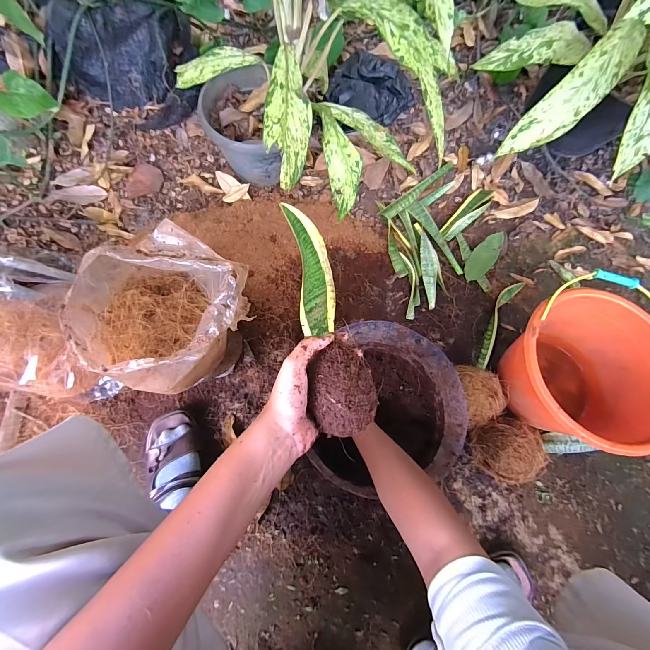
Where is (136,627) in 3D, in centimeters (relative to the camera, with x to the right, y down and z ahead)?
(-11.8, 19.0, 20.6)

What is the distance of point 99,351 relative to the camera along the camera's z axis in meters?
0.53

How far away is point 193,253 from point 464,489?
25.92 inches

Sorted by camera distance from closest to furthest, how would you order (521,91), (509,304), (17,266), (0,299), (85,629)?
(85,629) → (0,299) → (17,266) → (509,304) → (521,91)

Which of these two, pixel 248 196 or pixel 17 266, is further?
pixel 248 196

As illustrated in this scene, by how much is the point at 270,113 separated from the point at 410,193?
0.51m

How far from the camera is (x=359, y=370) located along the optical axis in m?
0.33

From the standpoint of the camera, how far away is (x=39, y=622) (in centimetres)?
21.0

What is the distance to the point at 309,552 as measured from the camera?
1.975 feet

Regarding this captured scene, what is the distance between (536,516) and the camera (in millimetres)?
631

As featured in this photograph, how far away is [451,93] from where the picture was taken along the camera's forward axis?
0.92m

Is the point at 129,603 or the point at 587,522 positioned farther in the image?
the point at 587,522

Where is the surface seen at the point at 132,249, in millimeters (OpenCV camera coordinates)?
(-296, -116, 506)

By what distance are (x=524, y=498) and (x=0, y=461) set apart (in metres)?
0.79

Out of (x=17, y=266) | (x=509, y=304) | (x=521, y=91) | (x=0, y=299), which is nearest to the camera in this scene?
(x=0, y=299)

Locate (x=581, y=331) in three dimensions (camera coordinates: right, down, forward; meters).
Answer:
(0.540, 0.014, 0.692)

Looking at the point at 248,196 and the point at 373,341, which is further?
the point at 248,196

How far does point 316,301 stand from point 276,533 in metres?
0.47

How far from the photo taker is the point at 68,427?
36.4cm

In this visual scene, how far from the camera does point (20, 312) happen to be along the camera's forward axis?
561mm

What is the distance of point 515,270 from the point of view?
82.7cm

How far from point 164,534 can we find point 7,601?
0.281 feet

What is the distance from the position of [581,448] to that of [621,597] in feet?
1.32
